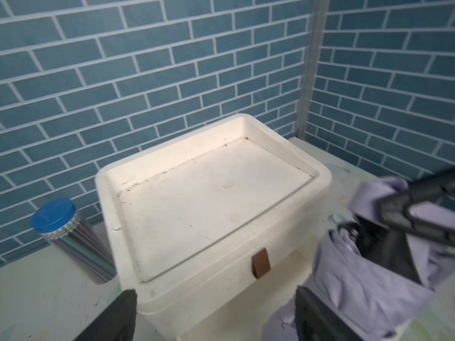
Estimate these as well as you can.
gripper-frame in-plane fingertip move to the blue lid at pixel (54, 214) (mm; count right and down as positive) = -278, 108
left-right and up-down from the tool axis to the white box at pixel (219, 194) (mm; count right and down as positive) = 7, 40
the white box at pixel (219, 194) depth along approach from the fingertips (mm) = 157
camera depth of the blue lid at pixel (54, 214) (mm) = 333
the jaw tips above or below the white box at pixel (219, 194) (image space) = below
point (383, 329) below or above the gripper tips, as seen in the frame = below
